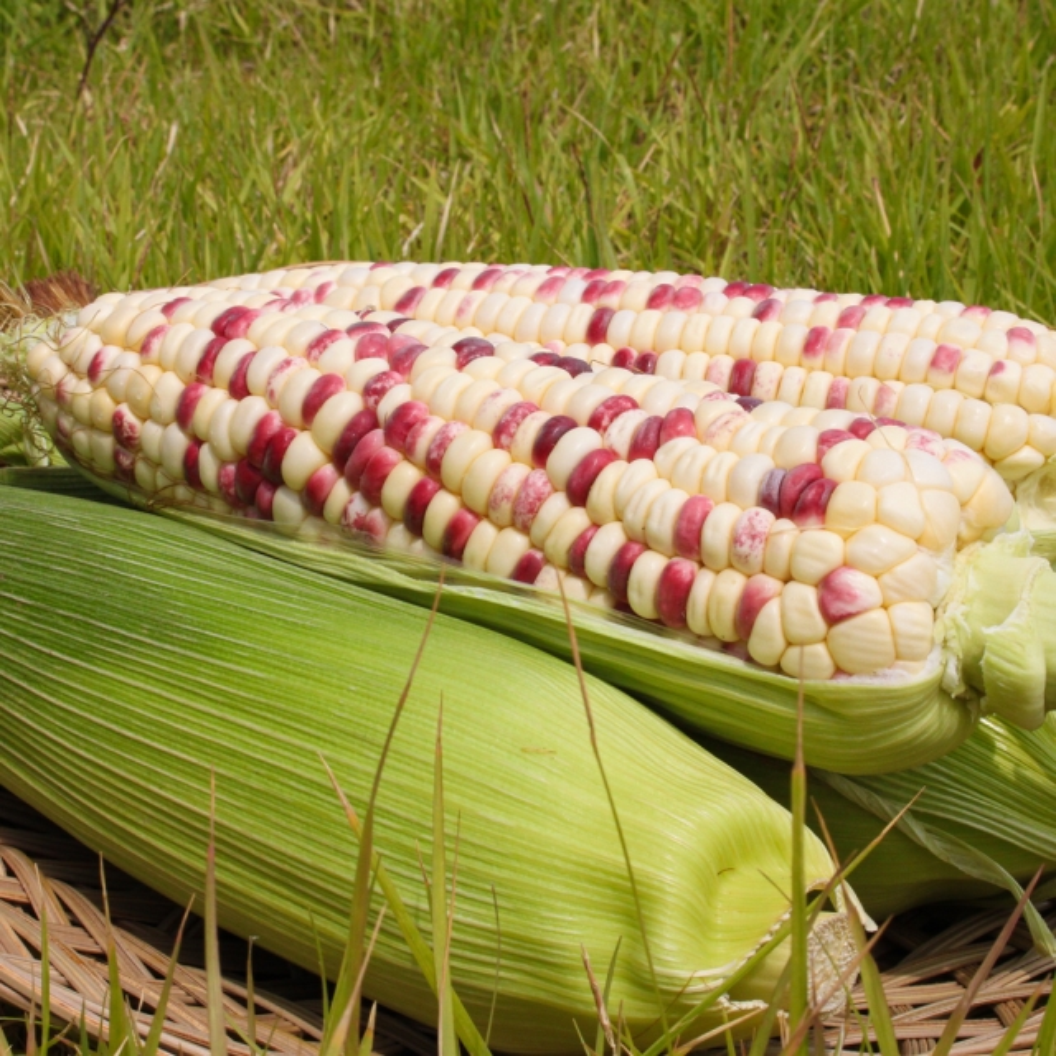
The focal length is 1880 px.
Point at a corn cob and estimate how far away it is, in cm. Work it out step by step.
Location: (545, 480)
Endpoints: (30, 368), (994, 527)
Apparent span = √((994 − 30)² + (527 − 368)²) = 977 px
Physical span ≈ 16.5 cm
Depth = focal length × physical span ÷ apparent span = 1880 × 16.5 ÷ 977 = 31.8 cm
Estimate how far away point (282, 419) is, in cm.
34.1
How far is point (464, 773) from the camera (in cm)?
28.9
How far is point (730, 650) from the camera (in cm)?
30.0
